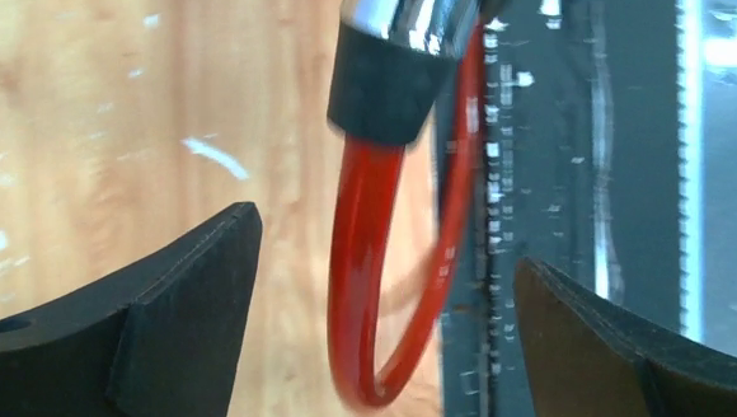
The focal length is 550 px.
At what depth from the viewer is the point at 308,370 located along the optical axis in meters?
0.286

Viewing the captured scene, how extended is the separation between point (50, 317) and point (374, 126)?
6.0cm

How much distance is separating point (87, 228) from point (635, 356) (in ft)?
0.835

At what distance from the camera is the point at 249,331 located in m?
0.280

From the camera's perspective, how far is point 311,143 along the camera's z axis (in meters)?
0.279

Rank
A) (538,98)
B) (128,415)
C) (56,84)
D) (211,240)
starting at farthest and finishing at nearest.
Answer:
(538,98), (56,84), (211,240), (128,415)

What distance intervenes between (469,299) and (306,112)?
0.133 metres

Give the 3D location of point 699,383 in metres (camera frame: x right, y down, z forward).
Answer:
(0.037, 0.019, 0.060)

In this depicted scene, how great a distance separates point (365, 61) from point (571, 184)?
236 millimetres

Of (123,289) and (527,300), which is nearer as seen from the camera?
(123,289)

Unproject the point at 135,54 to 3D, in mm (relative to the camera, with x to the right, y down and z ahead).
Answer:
(-112, -74, 263)

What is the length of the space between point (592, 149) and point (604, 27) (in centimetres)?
6.8

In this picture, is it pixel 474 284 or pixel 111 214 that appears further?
pixel 474 284

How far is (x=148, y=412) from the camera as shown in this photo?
0.088 metres

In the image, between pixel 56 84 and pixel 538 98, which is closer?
pixel 56 84

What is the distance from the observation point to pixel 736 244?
320 millimetres

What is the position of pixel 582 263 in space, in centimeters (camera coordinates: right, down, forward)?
(12.0, 3.1, 30.7)

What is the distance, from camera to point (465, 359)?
303mm

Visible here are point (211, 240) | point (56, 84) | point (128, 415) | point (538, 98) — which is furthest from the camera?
point (538, 98)

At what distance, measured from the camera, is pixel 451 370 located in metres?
0.302

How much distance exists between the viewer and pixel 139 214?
26.8 cm

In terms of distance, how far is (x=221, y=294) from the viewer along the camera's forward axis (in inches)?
4.92

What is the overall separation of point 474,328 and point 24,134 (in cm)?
24.5
